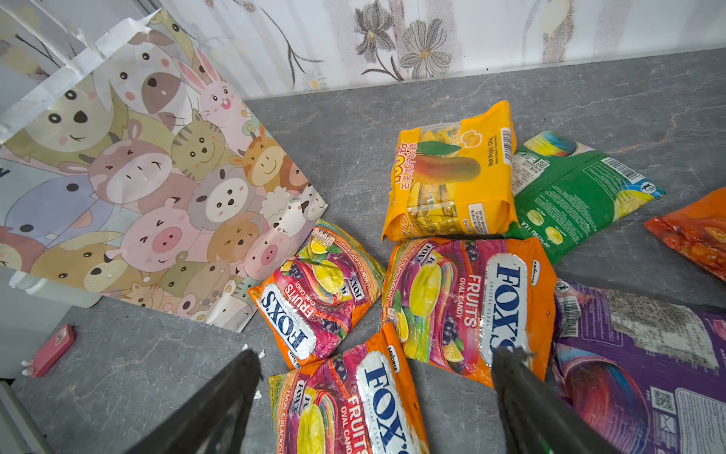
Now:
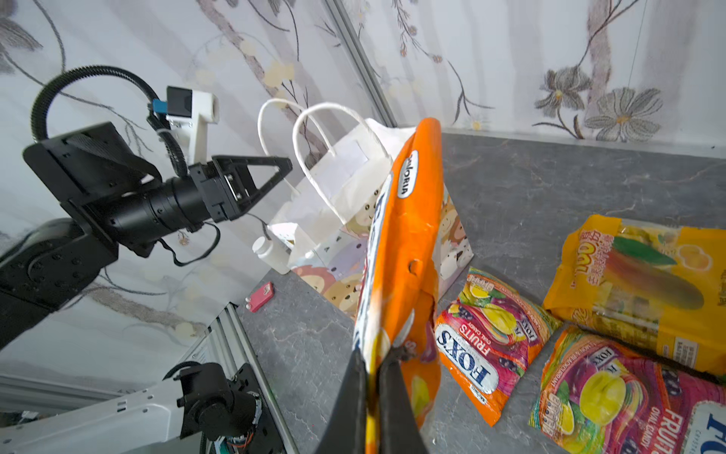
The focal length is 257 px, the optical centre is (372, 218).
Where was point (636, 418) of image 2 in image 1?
[450, 295]
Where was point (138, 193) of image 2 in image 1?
moved
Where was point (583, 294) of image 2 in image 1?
[398, 197]
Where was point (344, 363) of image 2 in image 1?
[177, 383]
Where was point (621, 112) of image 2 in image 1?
[422, 46]
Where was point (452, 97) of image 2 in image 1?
[281, 55]
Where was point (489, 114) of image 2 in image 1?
[322, 68]
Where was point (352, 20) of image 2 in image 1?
out of view
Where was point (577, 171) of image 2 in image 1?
[398, 105]
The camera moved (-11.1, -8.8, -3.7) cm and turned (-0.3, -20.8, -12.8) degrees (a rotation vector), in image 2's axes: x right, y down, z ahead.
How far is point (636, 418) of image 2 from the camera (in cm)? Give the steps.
In image 1: (450, 295)
Lens distortion: small, but non-square pixels can throw off triangulation
Estimated depth: about 24.7 cm
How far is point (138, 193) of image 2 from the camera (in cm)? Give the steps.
In image 1: it moved, so can't triangulate
Estimated depth: about 29.0 cm
